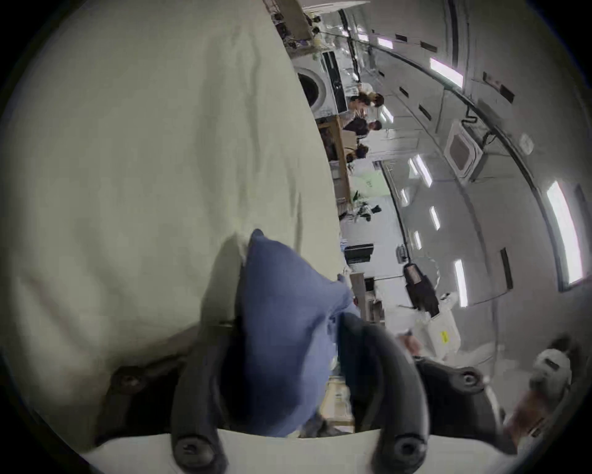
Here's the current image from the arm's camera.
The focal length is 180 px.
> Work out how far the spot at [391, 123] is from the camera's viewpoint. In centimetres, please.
Around 575.9 centimetres.
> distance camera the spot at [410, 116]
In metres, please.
Around 5.321 metres.
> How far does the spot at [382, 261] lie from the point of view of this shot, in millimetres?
Around 6022 millimetres.
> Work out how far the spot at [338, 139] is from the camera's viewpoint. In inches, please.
Around 59.1 inches.
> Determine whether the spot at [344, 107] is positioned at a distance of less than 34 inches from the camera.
No.
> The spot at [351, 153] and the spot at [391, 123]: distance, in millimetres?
Around 5784 millimetres.
